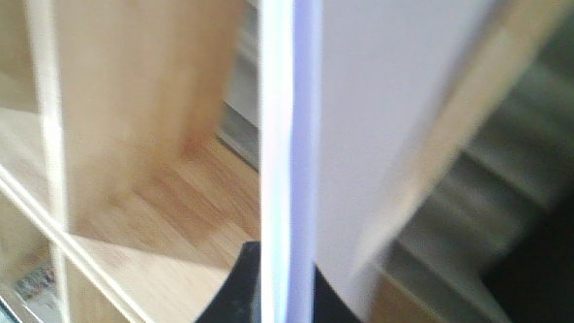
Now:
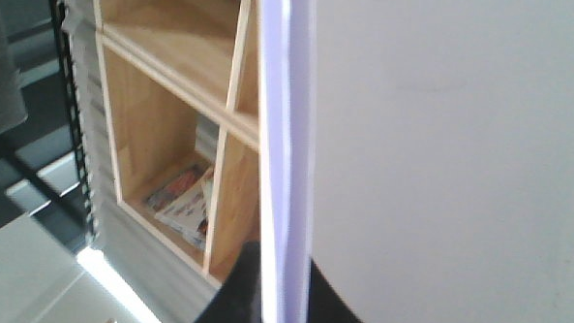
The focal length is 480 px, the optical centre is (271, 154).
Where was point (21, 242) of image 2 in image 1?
out of view
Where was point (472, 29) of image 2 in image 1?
out of view
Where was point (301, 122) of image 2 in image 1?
moved
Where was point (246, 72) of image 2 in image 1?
[77, 190]
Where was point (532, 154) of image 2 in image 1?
out of view
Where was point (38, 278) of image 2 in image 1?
out of view
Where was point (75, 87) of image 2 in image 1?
out of view
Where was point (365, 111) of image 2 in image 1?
out of view
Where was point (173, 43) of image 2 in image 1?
[18, 127]
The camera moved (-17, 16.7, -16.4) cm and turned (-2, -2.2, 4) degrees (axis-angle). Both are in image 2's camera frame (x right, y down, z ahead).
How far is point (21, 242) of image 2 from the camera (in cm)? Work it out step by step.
Match in image 1: out of view, so can't triangulate
Depth ≈ 257.7 cm
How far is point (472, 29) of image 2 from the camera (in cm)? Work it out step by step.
Match in image 1: out of view, so can't triangulate
Depth ≈ 26.6 cm
